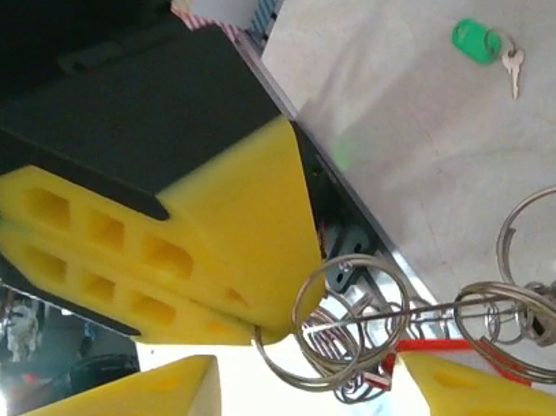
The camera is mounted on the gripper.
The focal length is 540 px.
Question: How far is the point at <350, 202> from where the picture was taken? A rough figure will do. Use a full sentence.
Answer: The depth at the point at <350, 202> is 473 millimetres.

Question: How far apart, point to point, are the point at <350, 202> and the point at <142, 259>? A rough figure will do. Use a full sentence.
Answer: A straight line from the point at <350, 202> to the point at <142, 259> would be 381 millimetres long.

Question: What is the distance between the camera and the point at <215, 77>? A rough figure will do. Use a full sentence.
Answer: The image puts the point at <215, 77> at a depth of 110 millimetres.

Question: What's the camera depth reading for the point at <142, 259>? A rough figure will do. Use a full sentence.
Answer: The camera sees the point at <142, 259> at a depth of 103 millimetres.

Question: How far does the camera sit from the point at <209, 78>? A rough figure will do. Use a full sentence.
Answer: Along the camera's viewing axis, the point at <209, 78> is 110 millimetres out.

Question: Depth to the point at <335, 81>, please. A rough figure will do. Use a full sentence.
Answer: Seen from the camera, the point at <335, 81> lies at a depth of 515 millimetres.

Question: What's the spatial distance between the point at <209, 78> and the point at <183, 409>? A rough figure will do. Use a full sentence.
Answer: The estimated distance from the point at <183, 409> to the point at <209, 78> is 65 millimetres.

